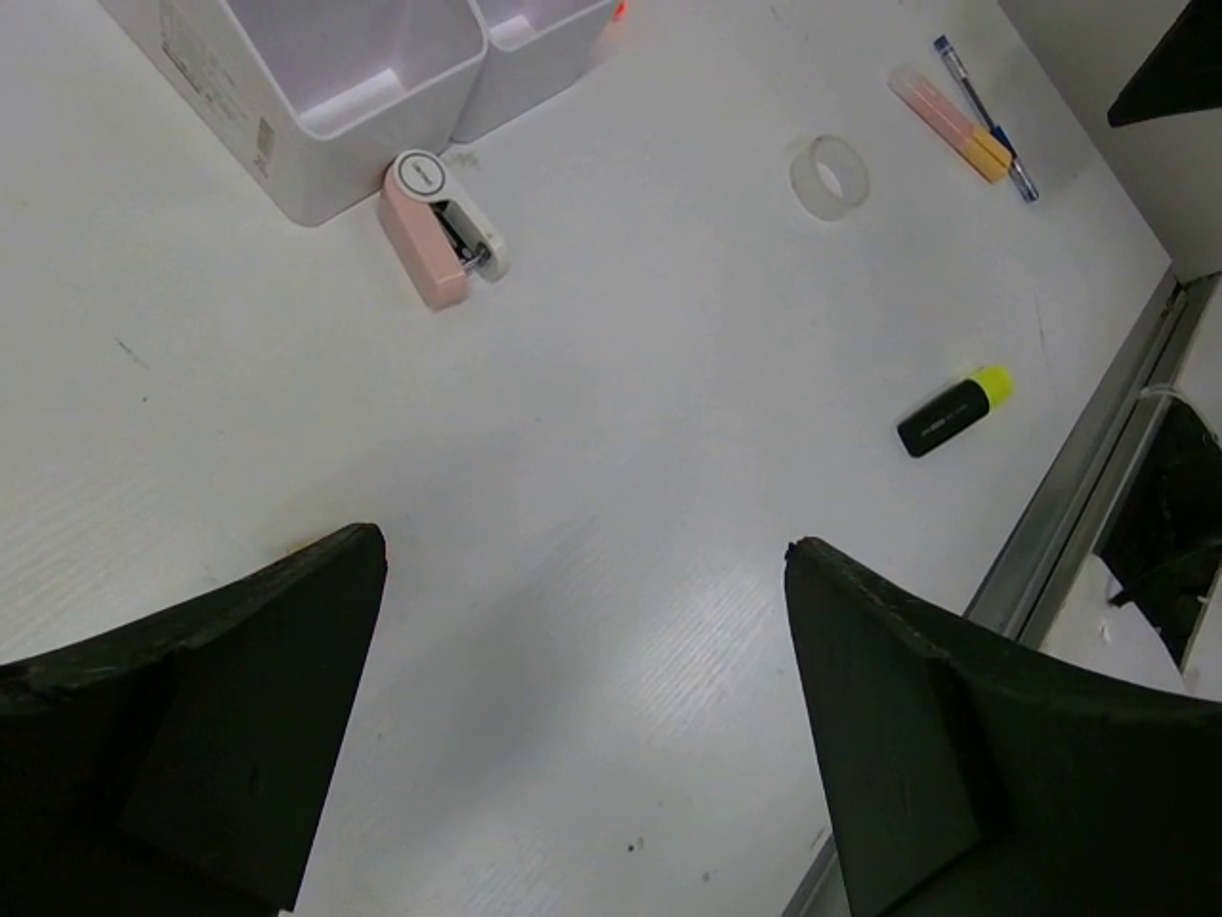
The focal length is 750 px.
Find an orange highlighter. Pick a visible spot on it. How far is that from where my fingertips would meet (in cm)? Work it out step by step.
Where the fingertips would meet: pixel (580, 549), depth ≈ 14.9 cm
Orange highlighter: pixel (957, 128), depth ≈ 56.2 cm
Ahead = object depth - fingertip depth = 56.2 - 14.9 = 41.3 cm
Right of the fingertips ≈ 26.8 cm
Down from the fingertips ≈ -27.1 cm
Distance = sqrt(ahead^2 + right^2 + down^2) = sqrt(41.3^2 + 26.8^2 + (-27.1)^2) = 56.2 cm
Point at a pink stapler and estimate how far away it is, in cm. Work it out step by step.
Location: (443, 237)
Edges: (398, 159), (467, 275)
Span in the image = sqrt((467 - 398)^2 + (275 - 159)^2) = 135 px
Actual span ≈ 6.0 cm
Distance = focal length * actual span / span in the image = 750 * 6.0 / 135 = 33.3 cm
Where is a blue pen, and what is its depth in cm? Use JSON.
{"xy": [944, 46], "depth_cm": 59.2}
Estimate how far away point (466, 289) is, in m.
0.350
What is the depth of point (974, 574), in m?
0.473
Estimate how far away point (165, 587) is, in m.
0.279
